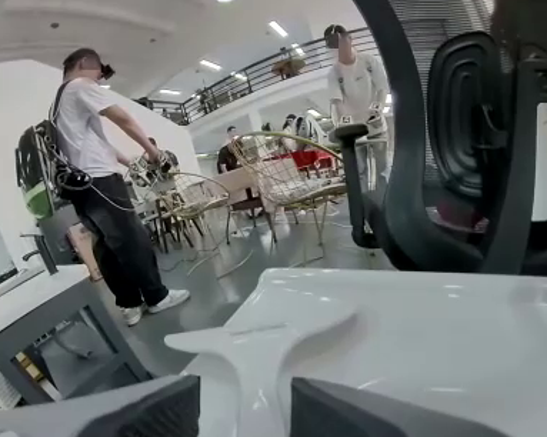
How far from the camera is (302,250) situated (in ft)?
5.113

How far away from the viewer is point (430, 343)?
0.121 m

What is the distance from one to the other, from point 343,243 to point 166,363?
134.1cm

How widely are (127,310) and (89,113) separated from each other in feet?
3.423

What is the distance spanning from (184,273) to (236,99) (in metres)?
5.620

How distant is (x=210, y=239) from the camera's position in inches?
95.79

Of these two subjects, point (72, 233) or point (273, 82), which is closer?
point (72, 233)

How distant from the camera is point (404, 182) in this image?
1.039ft

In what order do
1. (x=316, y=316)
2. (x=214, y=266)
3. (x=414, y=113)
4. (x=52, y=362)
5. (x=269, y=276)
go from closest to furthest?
(x=316, y=316) → (x=269, y=276) → (x=414, y=113) → (x=52, y=362) → (x=214, y=266)

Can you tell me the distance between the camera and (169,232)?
282.6cm

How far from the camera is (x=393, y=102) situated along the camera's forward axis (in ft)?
1.025

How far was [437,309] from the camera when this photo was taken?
0.476 feet

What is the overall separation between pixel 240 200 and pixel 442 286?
77.09 inches

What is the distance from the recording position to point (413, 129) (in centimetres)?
30.2

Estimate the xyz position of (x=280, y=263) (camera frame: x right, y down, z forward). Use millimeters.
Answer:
(51, 297, 1417)

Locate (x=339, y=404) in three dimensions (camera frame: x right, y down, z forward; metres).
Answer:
(0.025, 0.062, 0.055)

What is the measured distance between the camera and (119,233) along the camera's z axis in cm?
87.0

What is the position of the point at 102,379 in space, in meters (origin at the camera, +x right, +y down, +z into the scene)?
(-0.593, 0.528, 0.460)

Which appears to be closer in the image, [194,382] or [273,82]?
[194,382]

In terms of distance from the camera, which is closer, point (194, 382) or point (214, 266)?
point (194, 382)

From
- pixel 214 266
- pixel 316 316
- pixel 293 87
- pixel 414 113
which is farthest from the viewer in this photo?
pixel 293 87

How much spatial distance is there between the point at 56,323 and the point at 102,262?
586 millimetres

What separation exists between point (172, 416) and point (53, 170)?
111.5cm
